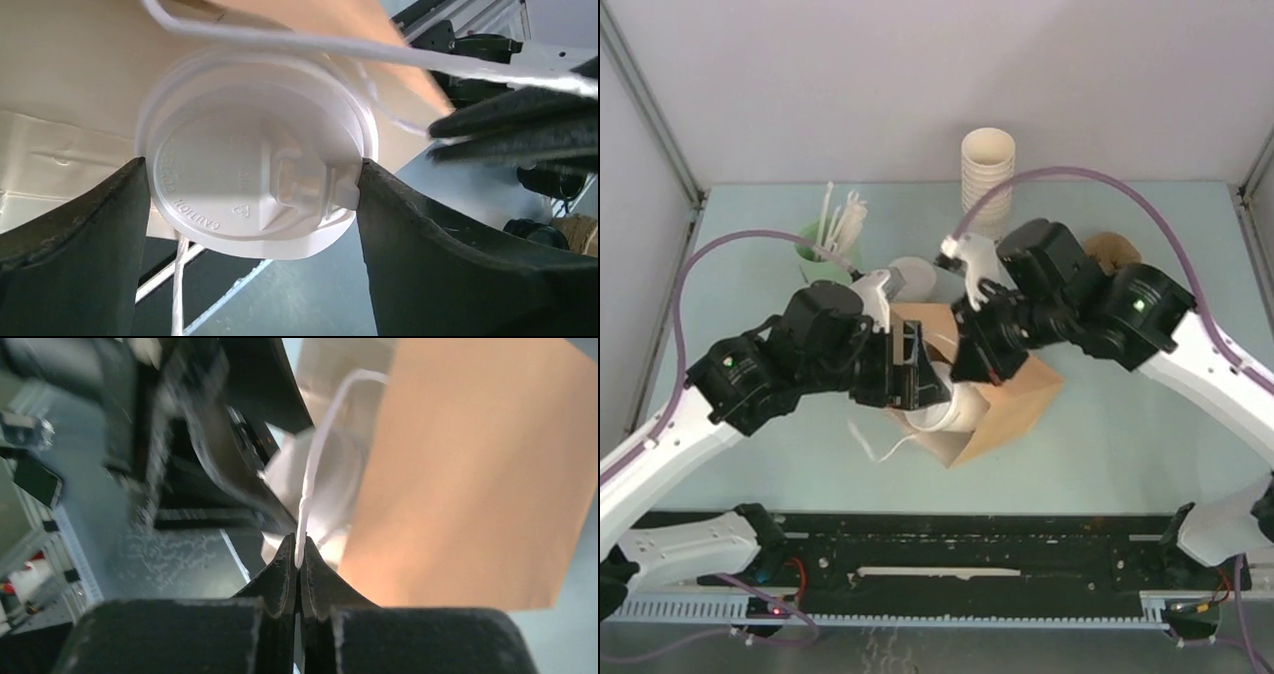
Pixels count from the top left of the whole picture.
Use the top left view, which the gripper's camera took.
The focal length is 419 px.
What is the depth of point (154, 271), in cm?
39.7
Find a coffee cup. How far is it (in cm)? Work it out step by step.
Location: (234, 126)
Edge pixels: (136, 147), (360, 161)
Apparent size = sqrt((360 - 136)^2 + (161 - 147)^2) = 224 px
Actual size ≈ 7.8 cm
Depth = focal length * actual size / apparent size = 419 * 7.8 / 224 = 14.6 cm
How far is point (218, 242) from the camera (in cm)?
15.6
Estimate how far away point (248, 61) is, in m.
0.13
